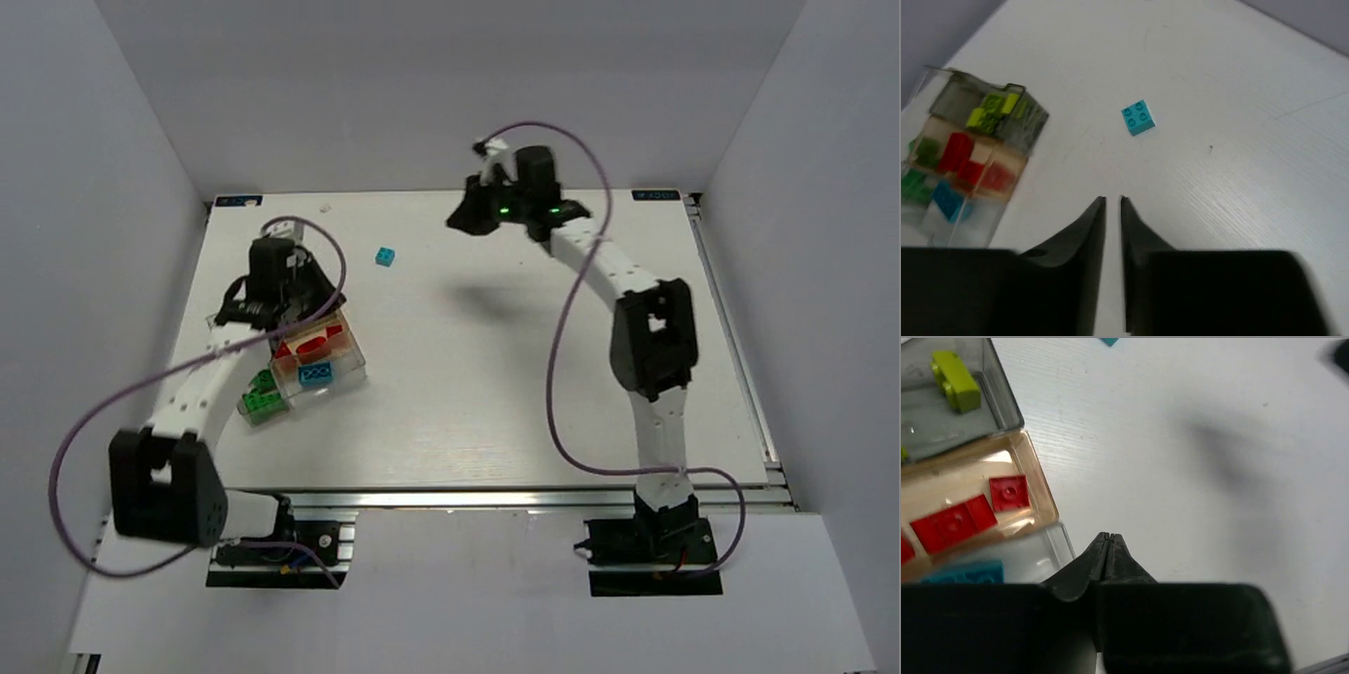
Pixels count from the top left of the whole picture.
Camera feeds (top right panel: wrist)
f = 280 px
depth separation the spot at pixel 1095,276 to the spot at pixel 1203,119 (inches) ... 8.2
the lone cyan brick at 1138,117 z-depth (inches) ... 13.2
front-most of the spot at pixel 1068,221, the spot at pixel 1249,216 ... spot at pixel 1249,216
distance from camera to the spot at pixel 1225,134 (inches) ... 12.3
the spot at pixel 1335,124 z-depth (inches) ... 10.8
